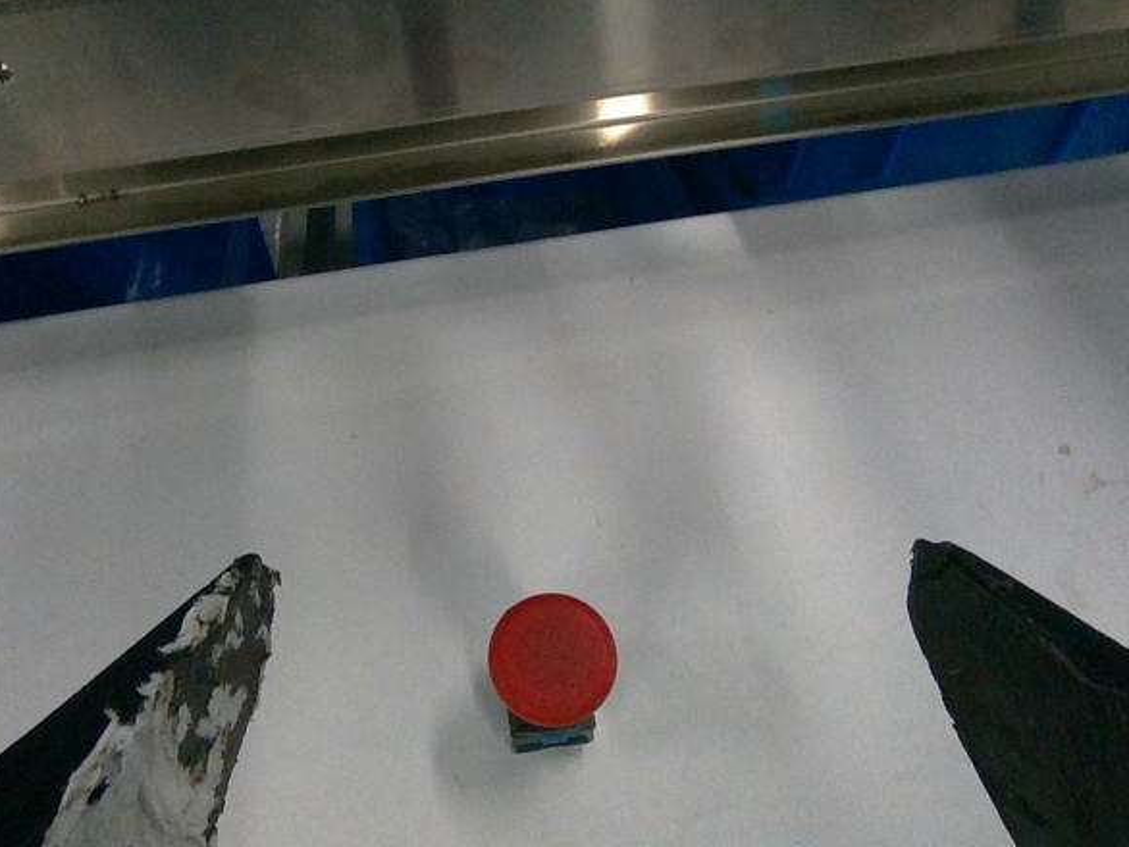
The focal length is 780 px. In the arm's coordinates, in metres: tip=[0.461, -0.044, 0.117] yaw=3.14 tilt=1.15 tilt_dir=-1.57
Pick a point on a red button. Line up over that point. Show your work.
Red button: pixel (551, 663)
Spot straight below the gripper: (586, 805)
Error right in the picture ~ -0.009 m
Error up in the picture ~ 0.028 m
Picture right, in the arm's axes = (cos(yaw), sin(yaw)) = (cos(3.14), sin(3.14)) = (-1.000, 0.002)
Picture up, in the arm's axes = (-sin(yaw), cos(yaw)) = (-0.002, -1.000)
Move = error right * picture right + error up * picture up = -0.009 * (-1.000, 0.002) + 0.028 * (-0.002, -1.000) = (0.009, -0.028) m
New position = tip + move = (0.461, -0.044) + (0.009, -0.028) = (0.470, -0.072) m
Length of the move = sqrt(0.009**2 + (-0.028)**2) = 0.029 m
Already lined up (within 0.02 m)? 0.029 >= 0.02, so no
